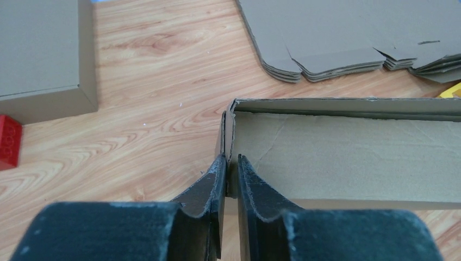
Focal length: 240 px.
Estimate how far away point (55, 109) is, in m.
0.324
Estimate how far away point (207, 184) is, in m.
0.095
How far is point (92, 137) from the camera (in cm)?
33.8
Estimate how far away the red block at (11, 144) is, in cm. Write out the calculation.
Real size ≈ 6.8 cm
Endpoints: (11, 118), (11, 168)
Apparent size = 168 − 118 = 50 px
Depth = focal length × real size / apparent size = 240 × 6.8 / 50 = 32.6 cm
